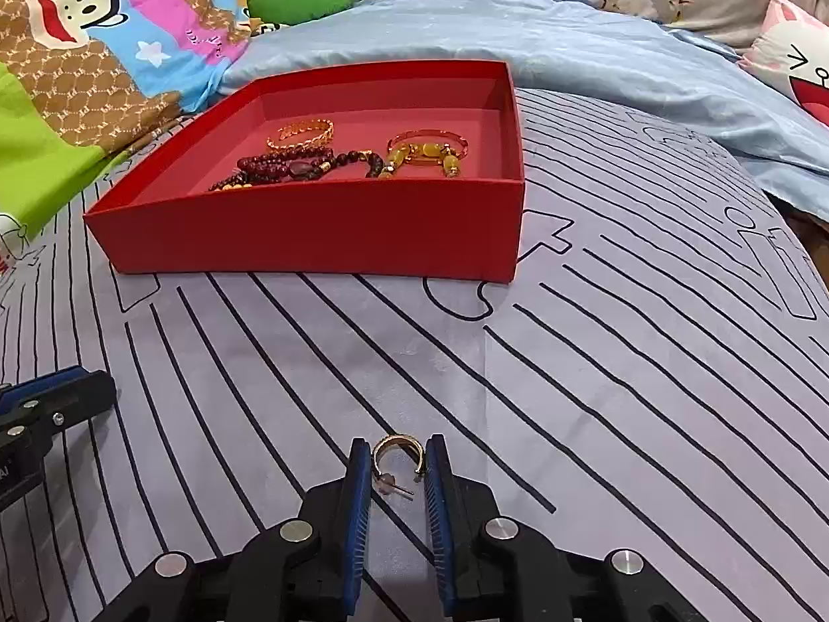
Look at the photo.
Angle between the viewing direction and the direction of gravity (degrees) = 44
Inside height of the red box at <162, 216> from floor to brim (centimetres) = 5.0
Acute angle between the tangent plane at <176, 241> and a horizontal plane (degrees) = 87
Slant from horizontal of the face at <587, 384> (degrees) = 0
